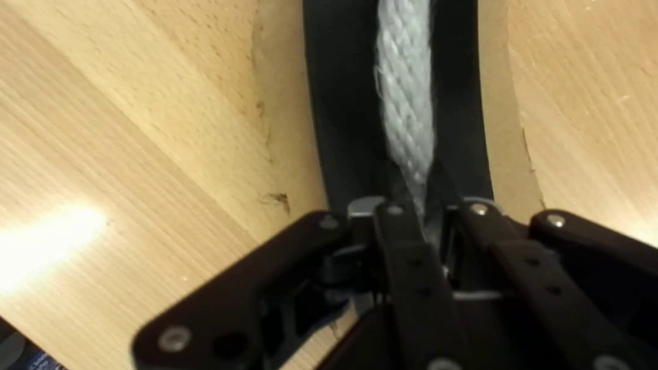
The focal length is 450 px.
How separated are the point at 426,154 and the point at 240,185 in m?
0.120

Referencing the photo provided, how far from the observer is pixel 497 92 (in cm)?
17.2

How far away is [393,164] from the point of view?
0.154 m

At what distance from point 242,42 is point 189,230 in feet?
0.336

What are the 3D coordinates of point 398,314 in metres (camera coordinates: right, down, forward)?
(0.012, 0.023, 0.079)

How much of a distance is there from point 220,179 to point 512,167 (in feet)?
0.470

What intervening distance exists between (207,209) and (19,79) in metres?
0.109

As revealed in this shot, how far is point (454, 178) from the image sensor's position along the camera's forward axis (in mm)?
164

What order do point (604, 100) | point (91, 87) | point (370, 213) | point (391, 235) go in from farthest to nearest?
1. point (604, 100)
2. point (91, 87)
3. point (370, 213)
4. point (391, 235)

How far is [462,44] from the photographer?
15.5 cm

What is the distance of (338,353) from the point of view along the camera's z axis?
82 millimetres

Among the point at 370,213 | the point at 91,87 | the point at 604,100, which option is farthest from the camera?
the point at 604,100

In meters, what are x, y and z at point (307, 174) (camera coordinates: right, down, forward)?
(-0.008, -0.004, 0.167)

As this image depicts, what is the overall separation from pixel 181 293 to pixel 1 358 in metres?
0.984

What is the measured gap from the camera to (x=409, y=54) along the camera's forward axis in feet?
0.461

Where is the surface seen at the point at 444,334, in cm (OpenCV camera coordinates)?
(1.9, 2.5, 7.4)

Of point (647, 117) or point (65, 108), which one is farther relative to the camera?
point (647, 117)

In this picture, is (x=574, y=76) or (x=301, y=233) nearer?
(x=301, y=233)

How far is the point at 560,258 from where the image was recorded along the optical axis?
114 mm

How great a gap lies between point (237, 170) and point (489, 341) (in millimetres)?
176

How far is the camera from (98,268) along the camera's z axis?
0.242 m

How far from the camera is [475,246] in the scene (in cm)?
11.3

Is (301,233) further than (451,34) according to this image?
No
